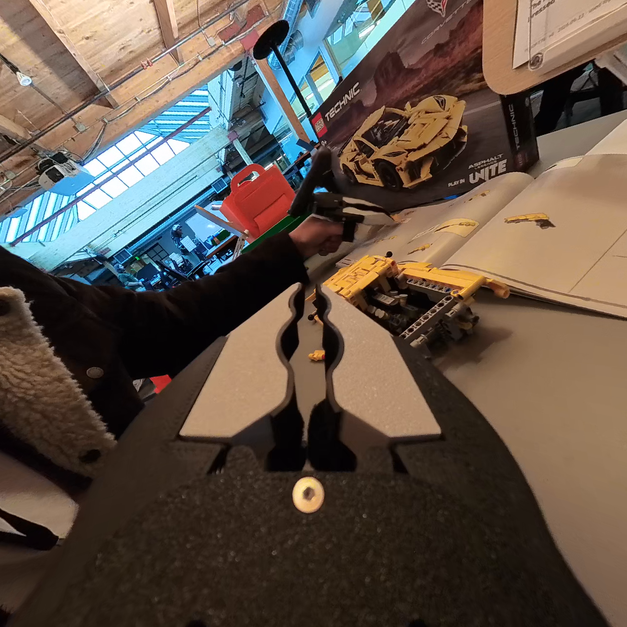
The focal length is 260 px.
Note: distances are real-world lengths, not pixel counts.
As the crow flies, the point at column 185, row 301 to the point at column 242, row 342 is 443 millimetres.
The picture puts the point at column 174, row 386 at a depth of 77 millimetres.
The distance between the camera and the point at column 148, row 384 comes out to 3022 millimetres.
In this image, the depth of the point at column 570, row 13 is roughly 232 millimetres.
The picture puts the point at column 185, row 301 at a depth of 482 millimetres.
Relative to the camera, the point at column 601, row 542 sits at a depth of 110 millimetres.
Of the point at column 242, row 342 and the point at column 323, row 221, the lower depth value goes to the point at column 242, row 342.
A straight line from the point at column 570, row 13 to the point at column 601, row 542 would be 395 millimetres long.
